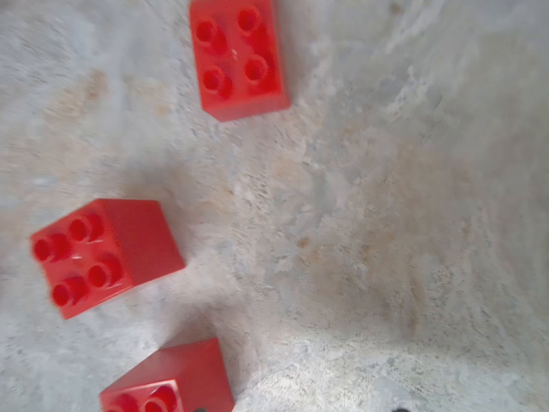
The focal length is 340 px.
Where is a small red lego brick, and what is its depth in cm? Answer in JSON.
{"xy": [108, 248], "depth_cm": 12.0}
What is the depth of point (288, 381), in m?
0.152
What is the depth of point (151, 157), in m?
0.155
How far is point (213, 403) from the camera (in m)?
0.140
